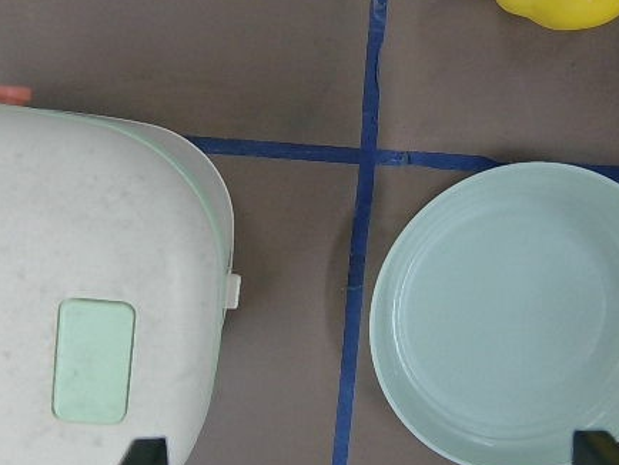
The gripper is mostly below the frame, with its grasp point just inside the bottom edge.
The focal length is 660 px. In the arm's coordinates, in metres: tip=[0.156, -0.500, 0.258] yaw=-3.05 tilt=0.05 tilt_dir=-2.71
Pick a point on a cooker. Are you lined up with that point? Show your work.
Cooker: at (13, 295)
Spot straight below the gripper: (319, 268)
Error right in the image ~ -0.113 m
Error up in the image ~ 0.024 m (measured parallel to the ground, though from here the point appears below the landing spot)
Image right, in the arm's axes = (cos(yaw), sin(yaw)) = (cos(-3.05), sin(-3.05)) = (-0.996, -0.091)
Image up, in the arm's axes = (-sin(yaw), cos(yaw)) = (0.091, -0.996)
Move = error right * image right + error up * image up = -0.113 * (-0.996, -0.091) + 0.024 * (0.091, -0.996) = (0.115, -0.014) m
New position = tip + move = (0.156, -0.500) + (0.115, -0.014) = (0.271, -0.514) m
Distance to move = sqrt(0.115**2 + (-0.014)**2) = 0.116 m
Lined up (within 0.02 m)? 0.116 >= 0.02, so no
